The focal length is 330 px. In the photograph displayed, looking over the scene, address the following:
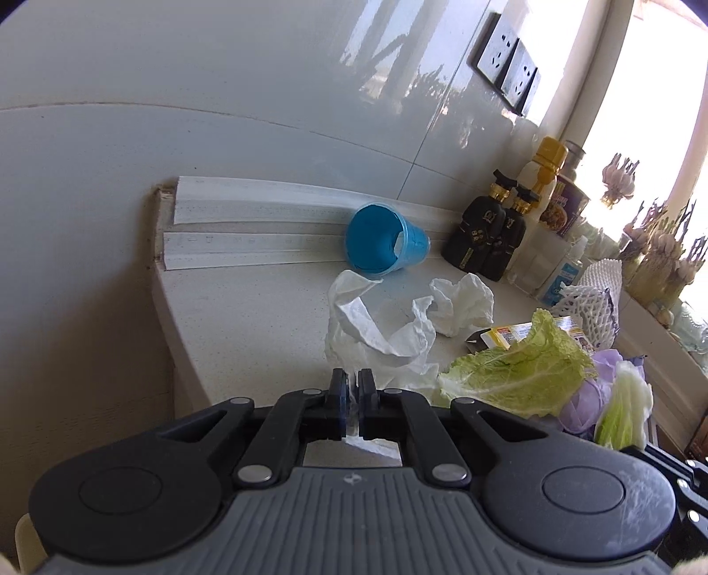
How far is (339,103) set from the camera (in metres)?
0.23

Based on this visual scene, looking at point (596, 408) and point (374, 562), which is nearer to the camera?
point (374, 562)

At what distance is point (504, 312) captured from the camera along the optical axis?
1.196ft

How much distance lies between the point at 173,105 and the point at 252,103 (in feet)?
0.18

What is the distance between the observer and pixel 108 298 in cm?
19.8

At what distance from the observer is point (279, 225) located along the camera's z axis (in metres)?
0.25

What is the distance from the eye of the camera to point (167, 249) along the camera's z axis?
199 millimetres

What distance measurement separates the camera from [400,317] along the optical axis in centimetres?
26.0

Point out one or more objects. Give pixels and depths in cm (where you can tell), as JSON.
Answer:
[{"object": "crumpled white tissue", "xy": [375, 332]}, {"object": "blue plastic cup", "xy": [384, 243], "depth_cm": 28.5}, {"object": "white speckled countertop", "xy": [248, 319], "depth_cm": 18.9}]

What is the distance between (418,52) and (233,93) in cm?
17.4

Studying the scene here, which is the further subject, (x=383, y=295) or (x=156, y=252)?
(x=383, y=295)

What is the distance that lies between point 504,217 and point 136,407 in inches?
19.92

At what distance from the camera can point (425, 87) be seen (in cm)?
26.1

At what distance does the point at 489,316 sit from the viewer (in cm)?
25.3

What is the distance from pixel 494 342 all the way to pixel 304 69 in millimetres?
253

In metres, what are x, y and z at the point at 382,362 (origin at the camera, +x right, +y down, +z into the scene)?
(0.014, 0.030, 0.148)

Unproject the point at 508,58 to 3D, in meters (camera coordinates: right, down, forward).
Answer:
(0.190, -0.291, 0.279)

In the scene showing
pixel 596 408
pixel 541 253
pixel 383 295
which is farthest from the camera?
pixel 541 253
